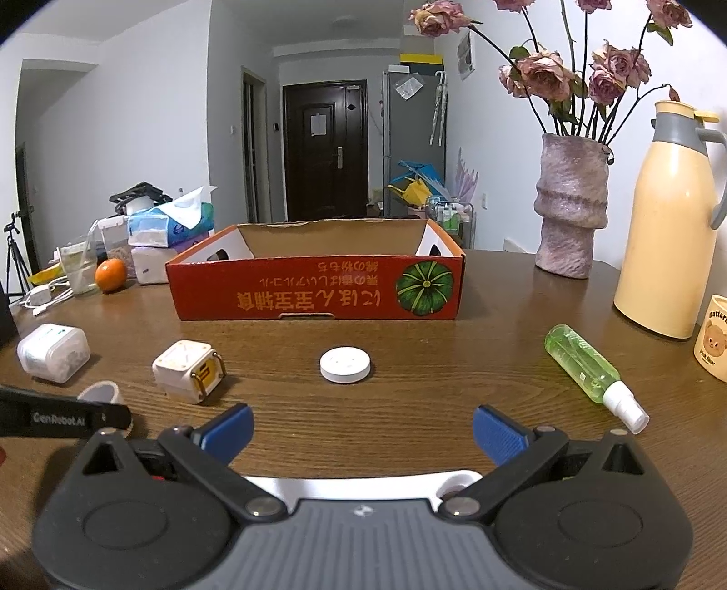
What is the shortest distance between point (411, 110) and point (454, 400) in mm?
2998

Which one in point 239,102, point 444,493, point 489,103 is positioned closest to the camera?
point 444,493

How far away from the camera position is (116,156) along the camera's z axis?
2183 millimetres

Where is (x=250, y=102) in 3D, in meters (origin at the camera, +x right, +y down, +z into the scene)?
(-1.310, -2.591, 3.087)

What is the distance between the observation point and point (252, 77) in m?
2.868

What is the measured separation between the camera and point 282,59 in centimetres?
350.0

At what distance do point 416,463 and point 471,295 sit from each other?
11.00 inches

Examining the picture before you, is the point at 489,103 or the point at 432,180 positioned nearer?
the point at 489,103

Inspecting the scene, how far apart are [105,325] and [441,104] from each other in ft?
9.911

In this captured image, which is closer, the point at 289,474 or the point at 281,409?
the point at 289,474

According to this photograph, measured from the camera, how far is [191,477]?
0.065 meters

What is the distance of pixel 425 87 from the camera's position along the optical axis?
2.365 meters

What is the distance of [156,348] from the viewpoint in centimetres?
30.7

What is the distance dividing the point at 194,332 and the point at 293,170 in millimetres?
4646

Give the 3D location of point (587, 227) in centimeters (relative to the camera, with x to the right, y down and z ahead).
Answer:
(35.7, -16.1, 43.8)

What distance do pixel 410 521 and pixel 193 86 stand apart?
311.8 centimetres

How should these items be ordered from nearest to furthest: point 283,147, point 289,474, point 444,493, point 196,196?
point 444,493
point 289,474
point 196,196
point 283,147

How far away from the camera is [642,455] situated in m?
0.061

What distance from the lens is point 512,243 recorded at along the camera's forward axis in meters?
1.350

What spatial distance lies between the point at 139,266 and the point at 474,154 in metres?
1.999

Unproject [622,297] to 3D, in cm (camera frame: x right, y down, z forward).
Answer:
(35.5, -4.2, 36.5)

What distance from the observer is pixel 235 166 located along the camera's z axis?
9.426ft

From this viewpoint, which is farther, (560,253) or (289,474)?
(560,253)
